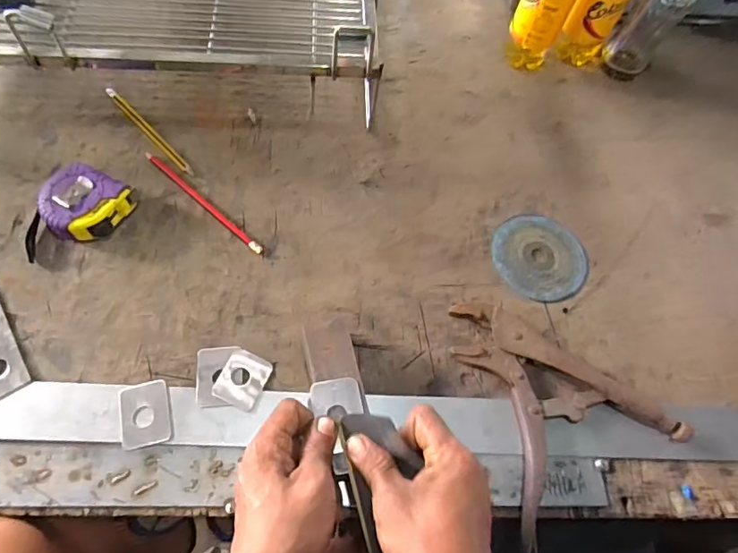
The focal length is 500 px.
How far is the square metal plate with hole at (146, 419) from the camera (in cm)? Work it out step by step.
Opposite edges: (146, 382), (146, 447)
Actual size parallel to the image plane ~ 5.4 cm
Size in the image = 447 - 382 = 65 px
Depth = focal length * actual size / size in the image = 500 * 5.4 / 65 = 41.5 cm
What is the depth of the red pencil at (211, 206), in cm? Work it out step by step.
Opposite edges: (148, 153), (264, 254)
Actual size parallel to the image plane ~ 15.5 cm
Size in the image = sqrt((264 - 148)**2 + (254 - 153)**2) = 154 px
Depth = focal length * actual size / size in the image = 500 * 15.5 / 154 = 50.3 cm
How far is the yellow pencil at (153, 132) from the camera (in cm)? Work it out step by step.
Opposite edges: (105, 88), (192, 175)
Actual size parallel to the image plane ~ 13.3 cm
Size in the image = sqrt((192 - 105)**2 + (175 - 88)**2) = 123 px
Depth = focal length * actual size / size in the image = 500 * 13.3 / 123 = 54.1 cm
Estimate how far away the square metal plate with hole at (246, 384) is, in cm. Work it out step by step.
Opposite edges: (254, 354), (229, 405)
Actual size parallel to the image plane ~ 4.9 cm
Size in the image = sqrt((254 - 229)**2 + (405 - 354)**2) = 57 px
Depth = focal length * actual size / size in the image = 500 * 4.9 / 57 = 43.0 cm
